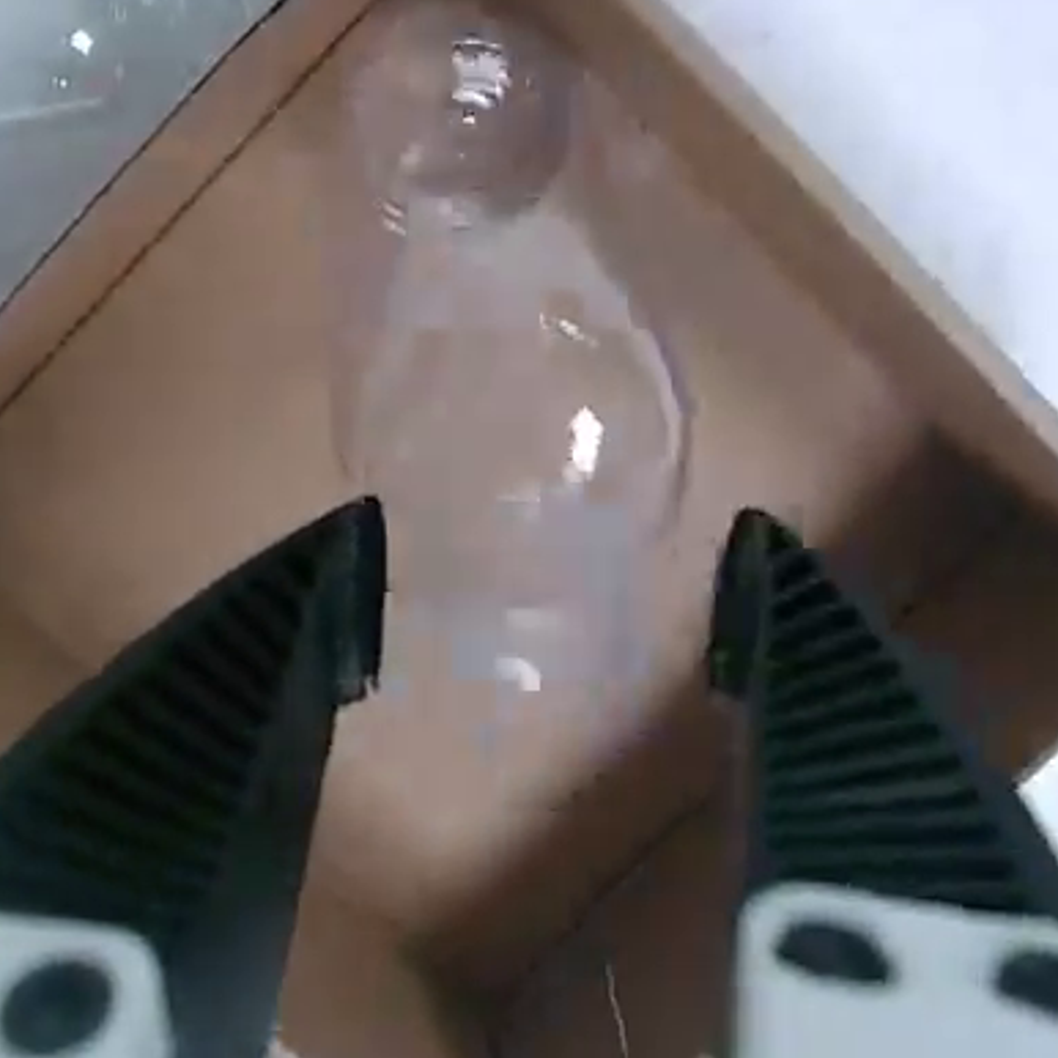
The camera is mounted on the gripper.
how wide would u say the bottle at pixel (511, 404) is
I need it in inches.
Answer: My estimate is 2.3 in.
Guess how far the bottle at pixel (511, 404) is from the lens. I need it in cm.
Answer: It's about 22.9 cm away.
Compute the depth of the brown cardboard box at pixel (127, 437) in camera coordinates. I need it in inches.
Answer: The camera is 8.9 in from the brown cardboard box at pixel (127, 437).
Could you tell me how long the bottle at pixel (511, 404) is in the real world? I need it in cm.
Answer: close to 12.5 cm
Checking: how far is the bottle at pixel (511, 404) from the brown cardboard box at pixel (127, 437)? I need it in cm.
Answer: ~7.1 cm
